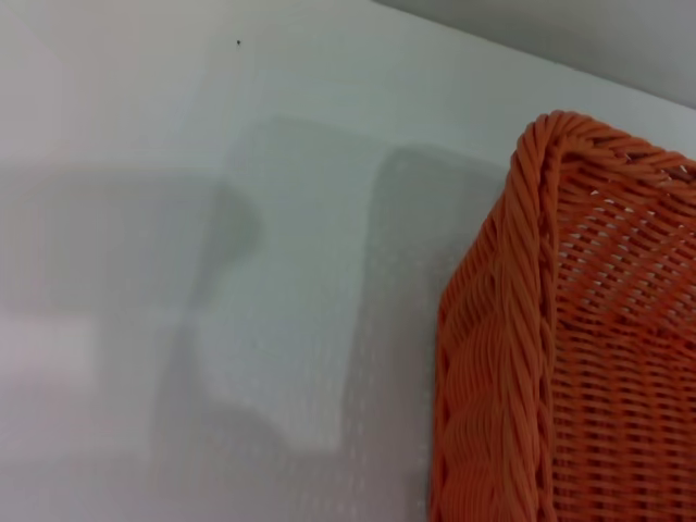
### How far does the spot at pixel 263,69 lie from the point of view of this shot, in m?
0.326 m

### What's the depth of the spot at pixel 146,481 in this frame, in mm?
239 mm

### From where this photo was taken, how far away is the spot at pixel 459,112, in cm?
36.4 cm

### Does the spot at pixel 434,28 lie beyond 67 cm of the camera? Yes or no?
no

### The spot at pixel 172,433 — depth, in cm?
24.8 cm

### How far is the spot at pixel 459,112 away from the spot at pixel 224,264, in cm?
16.4 cm

